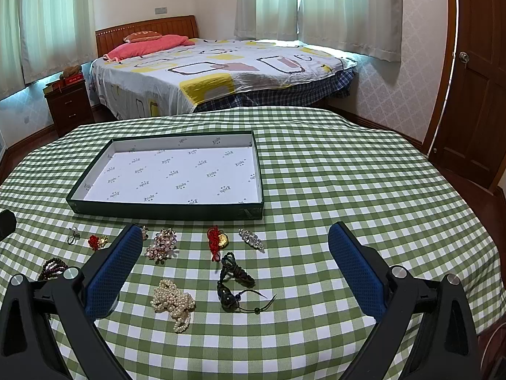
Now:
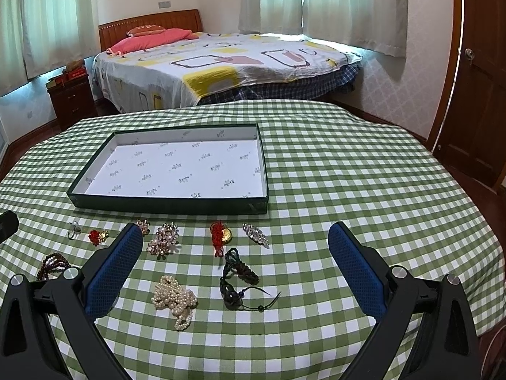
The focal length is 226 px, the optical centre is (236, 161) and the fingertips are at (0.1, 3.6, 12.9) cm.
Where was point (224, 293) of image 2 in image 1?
[221, 296]
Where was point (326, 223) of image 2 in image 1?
[321, 227]
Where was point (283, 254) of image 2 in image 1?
[278, 258]
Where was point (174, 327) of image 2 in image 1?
[173, 330]
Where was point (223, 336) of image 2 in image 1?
[221, 338]
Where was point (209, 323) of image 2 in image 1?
[206, 325]
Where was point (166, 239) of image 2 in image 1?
[164, 244]
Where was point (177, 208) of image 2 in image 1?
[174, 214]
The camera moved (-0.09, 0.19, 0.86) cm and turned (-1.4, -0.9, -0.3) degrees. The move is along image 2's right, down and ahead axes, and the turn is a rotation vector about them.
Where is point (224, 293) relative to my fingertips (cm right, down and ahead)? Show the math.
Same point in image 1: (221, 296)
Lens distortion: too large to triangulate
Depth by eye ≈ 21.0 cm
Right of the camera ≈ -1.3 cm
Down from the camera ≈ 13.9 cm
From the fingertips = (right, down, depth) - fingertips = (-1.3, 13.9, 21.0) - (0.1, 3.6, 12.9) = (-1.4, 10.3, 8.1) cm
If I closed now, would that point be between the fingertips? no
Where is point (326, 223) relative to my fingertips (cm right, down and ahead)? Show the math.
Same point in image 1: (321, 227)
Lens distortion: small
Without the rotation = (321, 227) rotated by (1.4, 0.9, 0.3) degrees = (324, 222)
Parallax in x = 324 - 326 = -2 px, too small to triangulate
Depth by eye ≈ 28.7 cm
Right of the camera ≈ 12.6 cm
Down from the camera ≈ 8.5 cm
From the fingertips = (right, down, depth) - fingertips = (12.6, 8.5, 28.7) - (0.1, 3.6, 12.9) = (12.5, 4.9, 15.8) cm
If I closed now, would that point be between the fingertips? no
